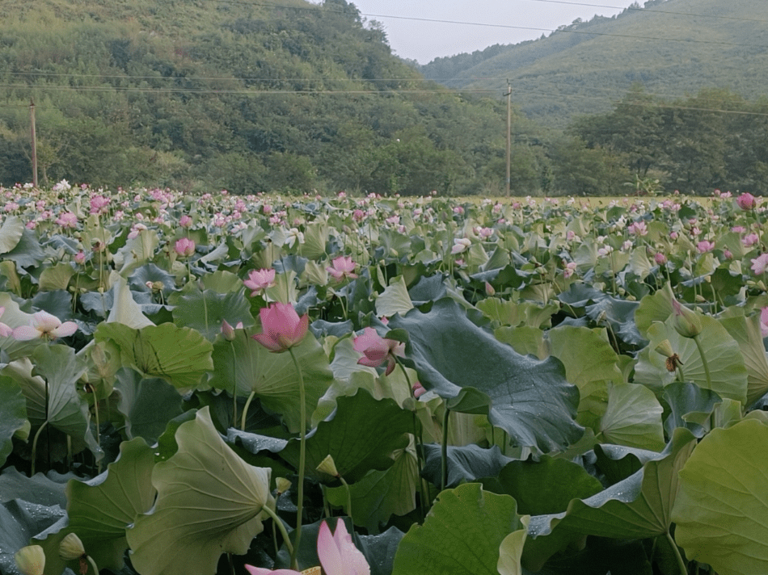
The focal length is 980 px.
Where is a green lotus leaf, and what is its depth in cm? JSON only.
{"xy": [492, 379], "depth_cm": 238.1}
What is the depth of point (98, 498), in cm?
190.3
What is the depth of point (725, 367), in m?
2.795
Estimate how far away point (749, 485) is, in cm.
162.7
